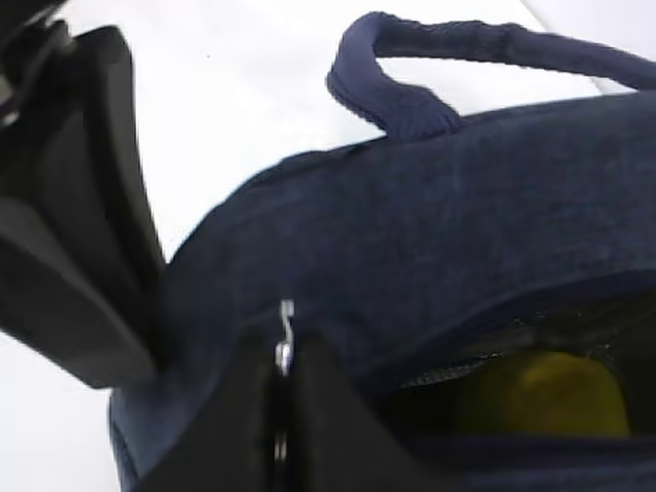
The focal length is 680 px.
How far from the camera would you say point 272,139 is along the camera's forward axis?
419mm

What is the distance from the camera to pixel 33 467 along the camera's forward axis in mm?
284

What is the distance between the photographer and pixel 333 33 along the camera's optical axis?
1.600 ft

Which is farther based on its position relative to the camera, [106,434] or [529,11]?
[529,11]

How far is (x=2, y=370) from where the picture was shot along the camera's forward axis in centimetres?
30.5

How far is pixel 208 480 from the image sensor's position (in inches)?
2.93

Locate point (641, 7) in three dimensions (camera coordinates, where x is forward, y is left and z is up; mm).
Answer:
(455, -202, 154)

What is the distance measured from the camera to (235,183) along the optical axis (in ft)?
1.292

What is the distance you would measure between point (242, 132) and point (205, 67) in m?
0.062

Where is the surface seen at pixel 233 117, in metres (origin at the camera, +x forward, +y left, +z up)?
(0.424, 0.059, 0.081)

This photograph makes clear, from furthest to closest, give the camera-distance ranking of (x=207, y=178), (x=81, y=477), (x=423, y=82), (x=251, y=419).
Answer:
1. (x=423, y=82)
2. (x=207, y=178)
3. (x=81, y=477)
4. (x=251, y=419)

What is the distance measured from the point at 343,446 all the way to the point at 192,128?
13.94 inches

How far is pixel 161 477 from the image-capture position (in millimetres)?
75

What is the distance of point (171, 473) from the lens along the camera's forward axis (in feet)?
0.248

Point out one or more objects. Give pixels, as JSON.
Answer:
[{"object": "lemon", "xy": [545, 395]}]

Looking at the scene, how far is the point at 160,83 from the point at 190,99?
23 mm

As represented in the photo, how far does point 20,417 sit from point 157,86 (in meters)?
0.223

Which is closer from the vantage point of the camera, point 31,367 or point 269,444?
point 269,444
